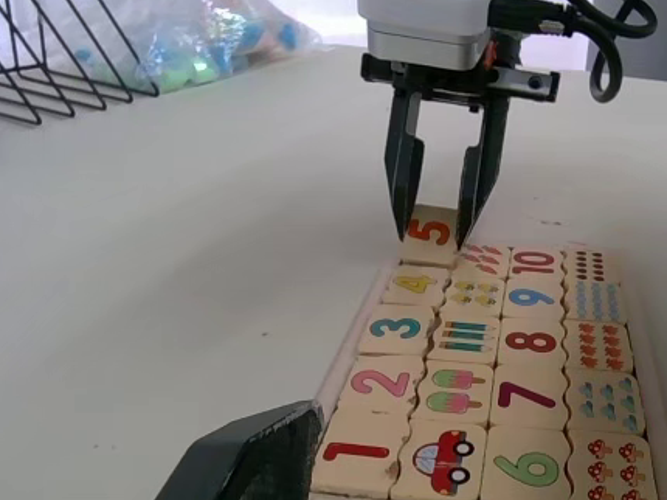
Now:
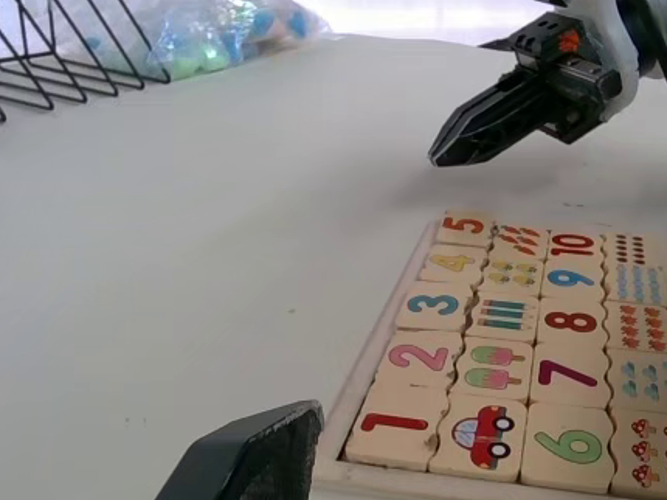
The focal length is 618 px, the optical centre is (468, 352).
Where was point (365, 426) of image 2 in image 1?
[327, 455]
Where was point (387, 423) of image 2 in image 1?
[348, 451]
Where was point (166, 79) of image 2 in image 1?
[155, 92]
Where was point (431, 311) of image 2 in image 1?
[394, 335]
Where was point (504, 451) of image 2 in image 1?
[464, 476]
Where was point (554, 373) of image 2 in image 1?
[513, 395]
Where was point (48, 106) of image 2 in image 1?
[36, 120]
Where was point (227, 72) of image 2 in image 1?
[215, 84]
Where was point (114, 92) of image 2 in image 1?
[101, 105]
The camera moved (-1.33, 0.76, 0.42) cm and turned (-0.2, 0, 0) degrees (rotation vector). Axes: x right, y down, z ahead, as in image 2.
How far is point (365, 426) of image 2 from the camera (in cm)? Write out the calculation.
In image 1: (327, 455)
Lens distortion: small
With the camera's turn undone = (327, 455) rotated by (0.2, 0, 0) degrees = (327, 453)
Parallax in x = 327 - 365 = -38 px
Pixels from centre = 327 - 468 = -141 px
Depth = (focal length * move right - pixels from centre * move ahead) / parallax = (618 * (-1.33) - (-141) * 0.42) / (-38) = (-821.94 - (-59.22)) / (-38) = -762.72 / (-38) = 20.1 cm
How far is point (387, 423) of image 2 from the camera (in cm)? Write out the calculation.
In image 1: (348, 451)
Lens distortion: small
With the camera's turn undone = (348, 451) rotated by (0.2, 0, 0) degrees = (348, 449)
Parallax in x = 348 - 387 = -39 px
Pixels from centre = 348 - 468 = -120 px
Depth = (focal length * move right - pixels from centre * move ahead) / parallax = (618 * (-1.33) - (-120) * 0.42) / (-39) = (-821.94 - (-50.4)) / (-39) = -771.54 / (-39) = 19.8 cm
